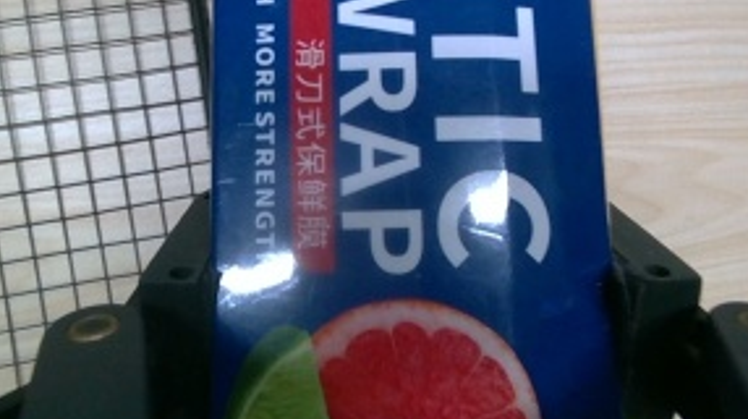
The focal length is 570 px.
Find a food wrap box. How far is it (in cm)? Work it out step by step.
Location: (414, 383)
Edges: (215, 185), (602, 185)
Span in the image = 602 - 215 = 387 px
True span ≈ 5.3 cm
Depth = focal length × true span / span in the image = 570 × 5.3 / 387 = 7.8 cm
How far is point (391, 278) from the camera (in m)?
0.07
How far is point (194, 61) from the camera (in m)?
0.23
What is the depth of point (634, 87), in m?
0.25
